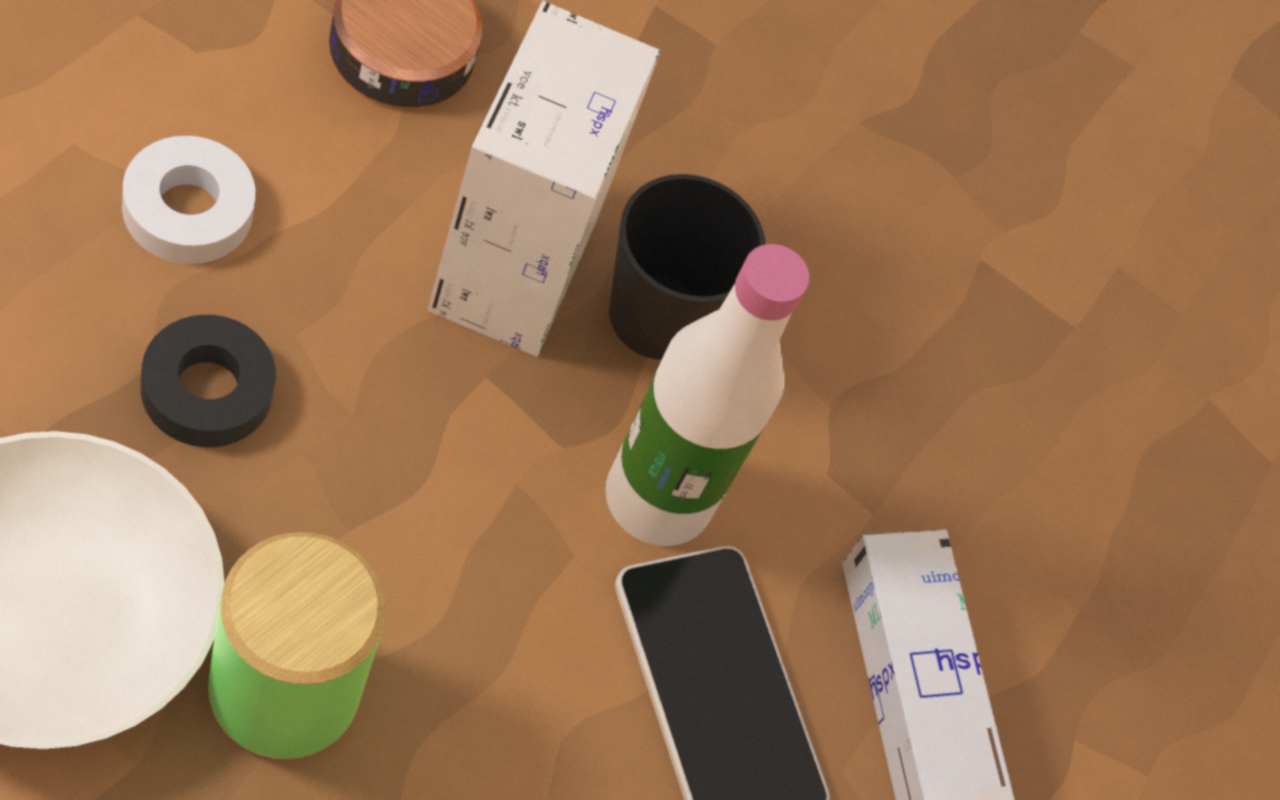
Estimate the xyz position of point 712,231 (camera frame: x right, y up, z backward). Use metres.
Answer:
(0.040, 0.092, -1.222)

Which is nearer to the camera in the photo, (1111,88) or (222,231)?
(222,231)

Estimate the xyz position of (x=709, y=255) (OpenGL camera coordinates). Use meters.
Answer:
(0.038, 0.080, -1.234)

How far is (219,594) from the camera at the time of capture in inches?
42.26

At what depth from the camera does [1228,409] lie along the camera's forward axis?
1.309 m

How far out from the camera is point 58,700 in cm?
106.8

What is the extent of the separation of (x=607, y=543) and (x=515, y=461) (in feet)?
0.217

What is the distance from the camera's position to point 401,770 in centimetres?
109.5

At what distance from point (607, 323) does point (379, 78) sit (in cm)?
18.9

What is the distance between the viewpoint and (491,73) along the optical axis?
1306mm

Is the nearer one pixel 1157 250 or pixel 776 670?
pixel 776 670

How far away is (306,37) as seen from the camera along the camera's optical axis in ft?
4.229

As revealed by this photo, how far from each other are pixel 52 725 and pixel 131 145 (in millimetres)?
343

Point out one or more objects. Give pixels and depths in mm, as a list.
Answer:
- box (540, 176): 1085 mm

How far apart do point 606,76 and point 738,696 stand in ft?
1.057

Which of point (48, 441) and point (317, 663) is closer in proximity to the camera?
point (317, 663)

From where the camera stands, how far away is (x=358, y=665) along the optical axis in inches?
39.51

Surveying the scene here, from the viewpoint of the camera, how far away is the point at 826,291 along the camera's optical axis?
1285 mm
